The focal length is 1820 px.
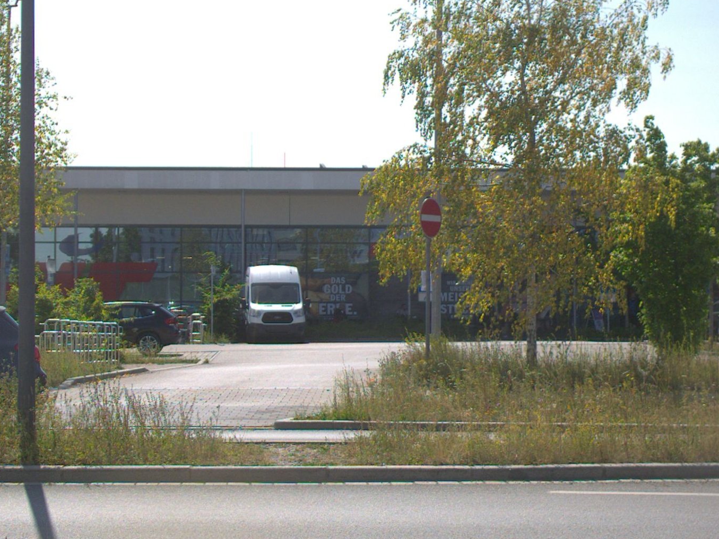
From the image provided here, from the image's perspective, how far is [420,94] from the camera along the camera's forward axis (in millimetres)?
29437

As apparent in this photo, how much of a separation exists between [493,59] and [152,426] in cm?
1442

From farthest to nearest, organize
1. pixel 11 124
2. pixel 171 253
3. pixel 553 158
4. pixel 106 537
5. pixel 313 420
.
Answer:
pixel 171 253 → pixel 11 124 → pixel 553 158 → pixel 313 420 → pixel 106 537

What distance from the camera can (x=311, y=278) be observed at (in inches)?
2497

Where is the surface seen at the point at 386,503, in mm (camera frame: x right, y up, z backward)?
(189, -1629, -12777)

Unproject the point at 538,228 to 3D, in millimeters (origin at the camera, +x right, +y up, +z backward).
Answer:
(2714, 617, -27640)

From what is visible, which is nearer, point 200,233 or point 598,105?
point 598,105

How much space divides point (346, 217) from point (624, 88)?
45.1 meters

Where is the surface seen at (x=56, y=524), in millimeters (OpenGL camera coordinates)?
(-1961, -1642, -11727)

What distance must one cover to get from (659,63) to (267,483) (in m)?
16.8

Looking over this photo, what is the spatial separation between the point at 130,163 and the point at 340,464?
55.9 m

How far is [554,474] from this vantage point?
553 inches

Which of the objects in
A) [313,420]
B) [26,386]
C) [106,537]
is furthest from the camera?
[313,420]

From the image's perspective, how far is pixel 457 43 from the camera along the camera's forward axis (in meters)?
29.9

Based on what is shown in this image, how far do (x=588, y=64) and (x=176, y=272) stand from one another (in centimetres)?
4679

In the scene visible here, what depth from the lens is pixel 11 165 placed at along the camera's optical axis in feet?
95.3

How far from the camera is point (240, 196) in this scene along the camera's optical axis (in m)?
73.9

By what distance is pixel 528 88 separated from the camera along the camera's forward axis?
28.3 m

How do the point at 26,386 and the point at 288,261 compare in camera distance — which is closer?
the point at 26,386

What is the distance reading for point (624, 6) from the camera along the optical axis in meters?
28.7

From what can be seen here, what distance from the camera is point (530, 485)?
13.8 meters

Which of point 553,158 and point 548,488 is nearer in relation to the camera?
point 548,488

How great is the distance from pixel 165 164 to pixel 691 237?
127ft
